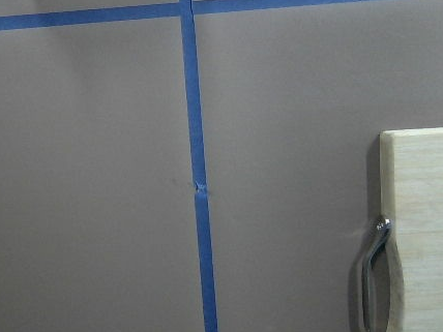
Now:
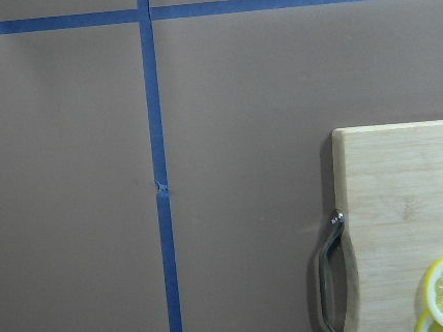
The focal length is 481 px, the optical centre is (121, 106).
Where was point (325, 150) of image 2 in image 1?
[372, 153]
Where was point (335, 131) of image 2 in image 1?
[384, 134]
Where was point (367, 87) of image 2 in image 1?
[419, 88]
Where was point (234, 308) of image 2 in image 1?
[272, 313]
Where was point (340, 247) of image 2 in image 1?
[384, 254]
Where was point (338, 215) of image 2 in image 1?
[385, 221]
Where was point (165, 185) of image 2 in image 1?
[203, 185]
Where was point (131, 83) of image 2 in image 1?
[171, 79]
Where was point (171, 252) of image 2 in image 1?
[208, 254]
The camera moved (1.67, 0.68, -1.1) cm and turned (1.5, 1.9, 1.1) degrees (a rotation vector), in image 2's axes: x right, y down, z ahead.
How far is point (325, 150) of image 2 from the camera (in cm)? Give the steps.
Match in image 1: (372, 153)
Lens distortion: small
With the camera's turn undone = (372, 153) rotated by (-1.5, -1.9, -1.1) degrees = (354, 160)
Disparity in x = 354 - 325 = 29 px
Pixels from centre = 354 - 121 = 233 px
Depth = (focal length × move right - pixels from centre × move ahead) / disparity = (481 × 1.67 - 233 × (-1.1)) / 29 = (803.27 - (-256.3)) / 29 = 1059.57 / 29 = 36.5 cm
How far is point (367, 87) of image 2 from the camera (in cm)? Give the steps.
Match in image 1: (419, 88)
Lens distortion: small
With the camera's turn undone = (419, 88) rotated by (-1.5, -1.9, -1.1) degrees = (397, 95)
Disparity in x = 397 - 367 = 30 px
Pixels from centre = 397 - 121 = 276 px
Depth = (focal length × move right - pixels from centre × move ahead) / disparity = (481 × 1.67 - 276 × (-1.1)) / 30 = (803.27 - (-303.6)) / 30 = 1106.87 / 30 = 36.9 cm
